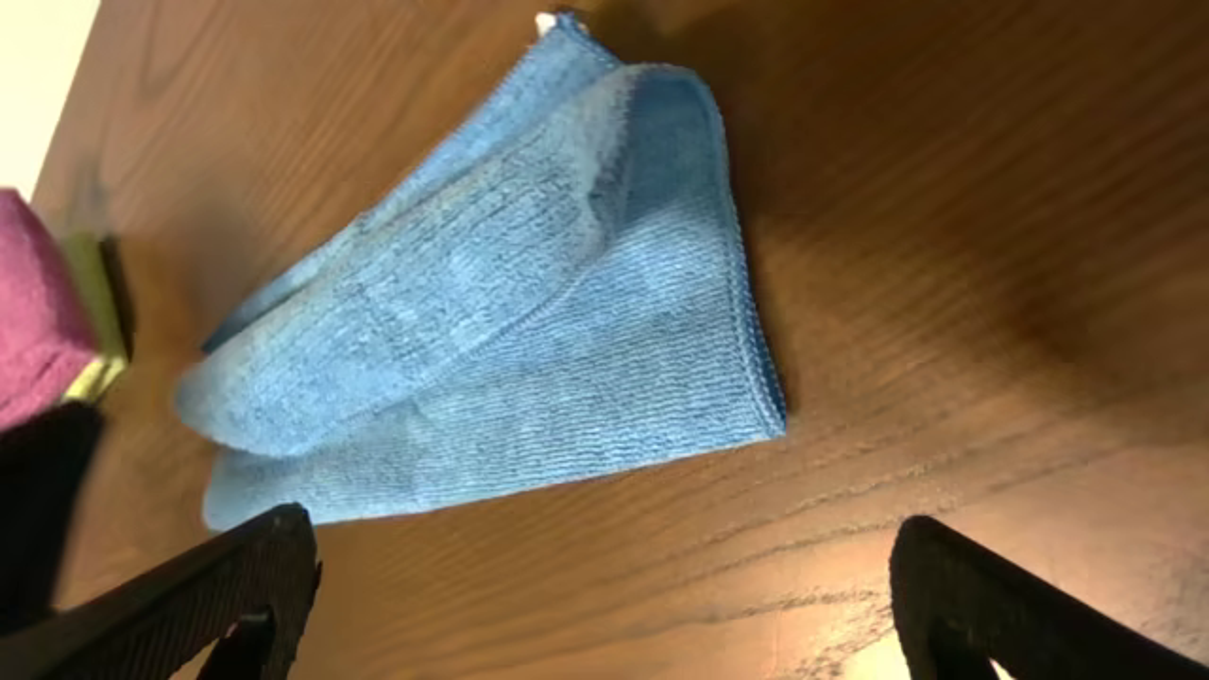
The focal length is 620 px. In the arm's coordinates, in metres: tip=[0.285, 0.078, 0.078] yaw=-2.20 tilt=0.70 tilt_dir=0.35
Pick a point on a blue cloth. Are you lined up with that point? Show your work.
Blue cloth: at (505, 346)
Spot straight below the gripper: (785, 448)
Error right in the image ~ -0.091 m
Error up in the image ~ 0.024 m
Image right, in the arm's axes = (cos(yaw), sin(yaw)) = (cos(-2.20), sin(-2.20)) = (-0.589, -0.808)
Image up, in the arm's axes = (-sin(yaw), cos(yaw)) = (0.808, -0.589)
Move = error right * image right + error up * image up = -0.091 * (-0.589, -0.808) + 0.024 * (0.808, -0.589) = (0.073, 0.059) m
Goal = tip + move = (0.285, 0.078) + (0.073, 0.059) = (0.358, 0.137) m
Distance to move = sqrt(0.073**2 + 0.059**2) = 0.094 m
Lined up (within 0.02 m)? 0.094 >= 0.02, so no
